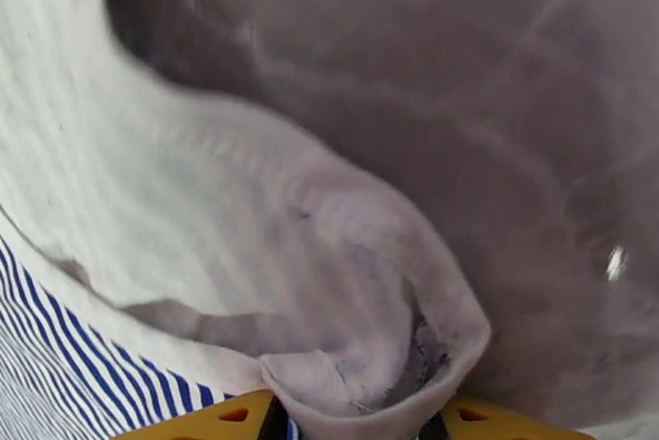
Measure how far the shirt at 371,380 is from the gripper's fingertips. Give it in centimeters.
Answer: It's 1.2 cm.
